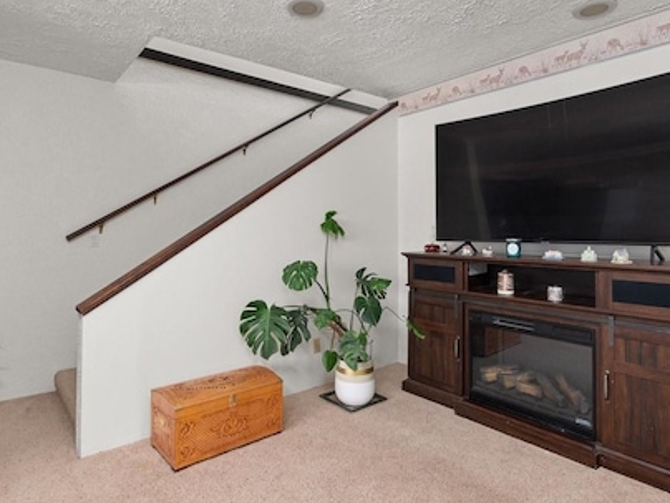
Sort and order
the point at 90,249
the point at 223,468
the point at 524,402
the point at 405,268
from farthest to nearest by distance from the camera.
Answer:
the point at 405,268
the point at 90,249
the point at 524,402
the point at 223,468

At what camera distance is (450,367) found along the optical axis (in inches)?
118

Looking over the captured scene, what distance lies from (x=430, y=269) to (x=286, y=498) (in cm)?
169

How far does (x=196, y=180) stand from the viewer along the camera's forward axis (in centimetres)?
375

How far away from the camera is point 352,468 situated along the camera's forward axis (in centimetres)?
225

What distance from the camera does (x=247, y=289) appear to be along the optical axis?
9.51 feet

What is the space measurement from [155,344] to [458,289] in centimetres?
189

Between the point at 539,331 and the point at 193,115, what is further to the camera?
the point at 193,115

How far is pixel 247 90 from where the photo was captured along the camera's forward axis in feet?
12.8

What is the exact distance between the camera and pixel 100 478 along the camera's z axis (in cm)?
210

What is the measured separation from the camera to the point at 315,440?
8.25ft

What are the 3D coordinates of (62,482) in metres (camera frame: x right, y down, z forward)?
(-1.28, 1.07, 2.06)

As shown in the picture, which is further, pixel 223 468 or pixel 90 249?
pixel 90 249

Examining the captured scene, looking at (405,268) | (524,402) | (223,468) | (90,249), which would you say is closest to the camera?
(223,468)

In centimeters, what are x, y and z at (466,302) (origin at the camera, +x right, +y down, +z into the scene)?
(83, 32, 288)

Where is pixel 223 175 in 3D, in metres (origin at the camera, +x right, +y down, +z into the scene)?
(-1.02, -0.70, 3.89)

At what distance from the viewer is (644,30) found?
8.09 feet

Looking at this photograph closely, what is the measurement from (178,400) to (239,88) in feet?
9.00

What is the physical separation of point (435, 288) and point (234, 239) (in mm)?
1385

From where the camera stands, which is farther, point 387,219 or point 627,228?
point 387,219

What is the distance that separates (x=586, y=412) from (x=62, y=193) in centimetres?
362

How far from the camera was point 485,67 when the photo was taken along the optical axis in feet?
10.5

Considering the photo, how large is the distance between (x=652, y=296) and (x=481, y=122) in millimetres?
1450
